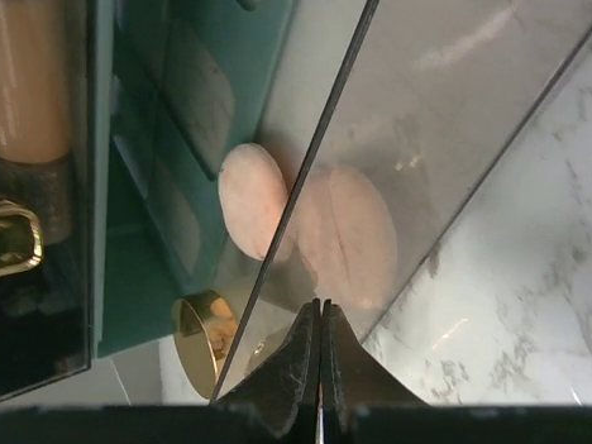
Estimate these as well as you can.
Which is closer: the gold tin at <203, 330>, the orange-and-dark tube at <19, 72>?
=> the orange-and-dark tube
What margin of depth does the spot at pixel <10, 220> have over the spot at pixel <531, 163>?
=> approximately 0.060 m
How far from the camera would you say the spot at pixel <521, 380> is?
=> approximately 0.157 m
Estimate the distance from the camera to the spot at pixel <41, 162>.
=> approximately 0.207 m
